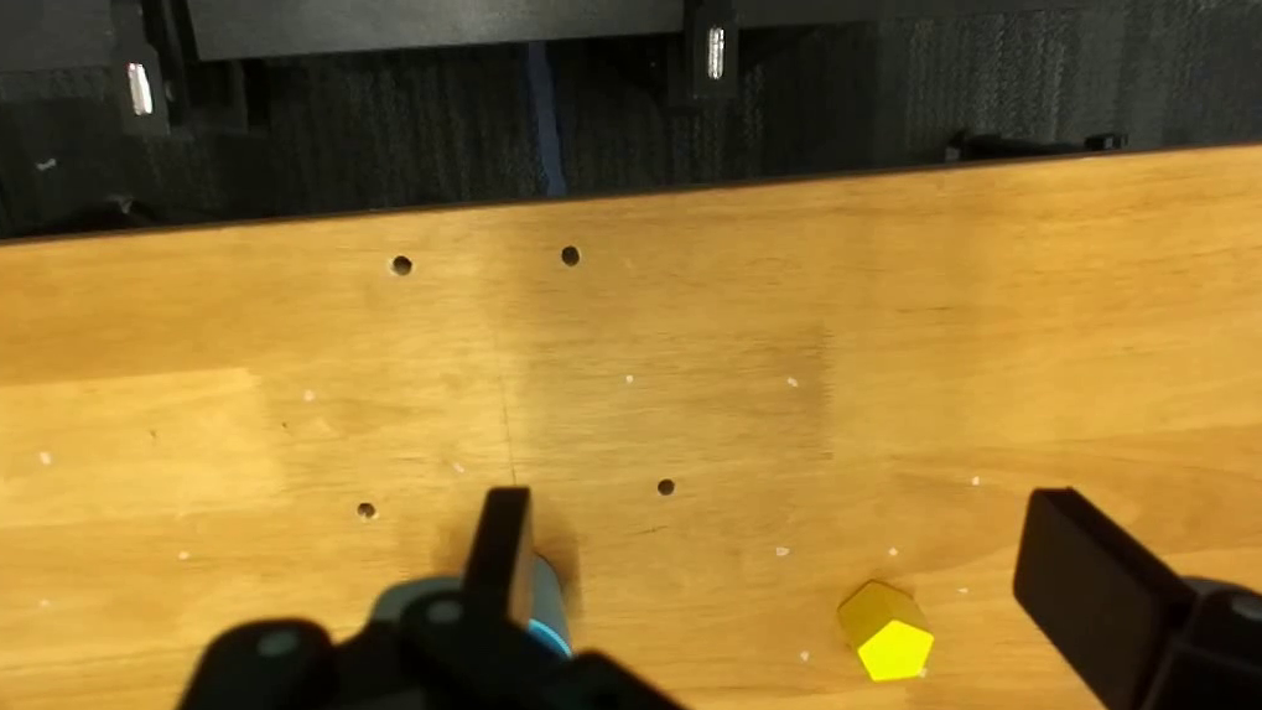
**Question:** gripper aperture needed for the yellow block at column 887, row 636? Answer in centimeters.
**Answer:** 4.4 centimeters

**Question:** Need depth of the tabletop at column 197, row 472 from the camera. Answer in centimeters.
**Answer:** 48.1 centimeters

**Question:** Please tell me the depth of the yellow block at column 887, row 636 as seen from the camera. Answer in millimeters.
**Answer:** 501 millimeters

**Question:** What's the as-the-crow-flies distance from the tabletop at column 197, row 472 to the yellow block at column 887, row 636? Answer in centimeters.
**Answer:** 38.2 centimeters

